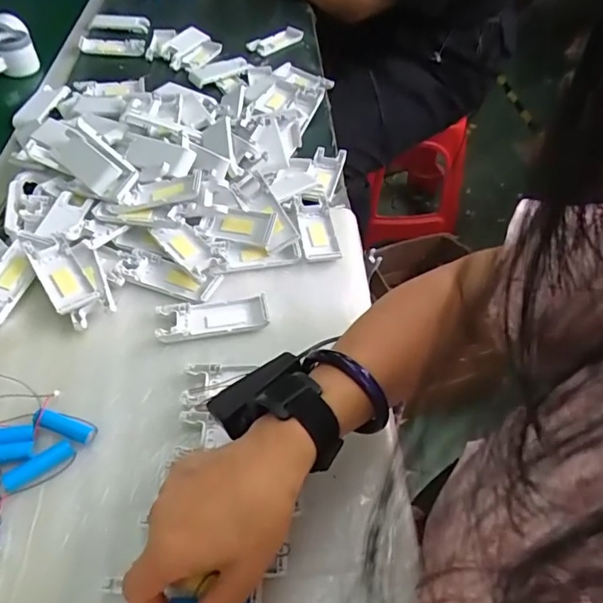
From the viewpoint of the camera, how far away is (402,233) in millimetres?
1509

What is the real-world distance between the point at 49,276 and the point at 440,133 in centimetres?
105.5

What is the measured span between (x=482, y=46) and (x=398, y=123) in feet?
1.174

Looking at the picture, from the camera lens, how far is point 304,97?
0.743m

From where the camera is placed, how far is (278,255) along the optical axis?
0.535m

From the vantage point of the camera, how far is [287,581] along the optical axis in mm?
346

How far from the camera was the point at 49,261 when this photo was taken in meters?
0.503

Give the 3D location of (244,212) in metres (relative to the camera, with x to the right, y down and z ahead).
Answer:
(-0.062, -0.098, 0.551)

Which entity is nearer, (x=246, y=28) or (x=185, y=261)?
(x=185, y=261)

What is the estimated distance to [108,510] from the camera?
38.0 centimetres

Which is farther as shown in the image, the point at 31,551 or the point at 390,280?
the point at 390,280

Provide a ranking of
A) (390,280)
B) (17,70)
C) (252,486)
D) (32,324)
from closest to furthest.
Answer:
1. (252,486)
2. (32,324)
3. (17,70)
4. (390,280)

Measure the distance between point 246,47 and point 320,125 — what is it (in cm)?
24.5

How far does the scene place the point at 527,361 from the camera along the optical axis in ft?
1.120

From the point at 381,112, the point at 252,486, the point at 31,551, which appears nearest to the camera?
the point at 252,486

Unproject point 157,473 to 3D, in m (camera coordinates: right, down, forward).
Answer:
(-0.113, 0.135, 0.401)

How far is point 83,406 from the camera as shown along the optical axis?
426mm

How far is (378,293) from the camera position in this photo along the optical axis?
1.209 metres

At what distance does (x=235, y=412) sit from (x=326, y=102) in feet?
1.842

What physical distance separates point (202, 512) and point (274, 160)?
0.423 meters

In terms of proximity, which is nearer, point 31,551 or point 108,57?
point 31,551

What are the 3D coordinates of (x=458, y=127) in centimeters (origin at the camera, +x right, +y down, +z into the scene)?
(40.4, -44.8, 129.5)

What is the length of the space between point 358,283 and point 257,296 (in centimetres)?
10.8
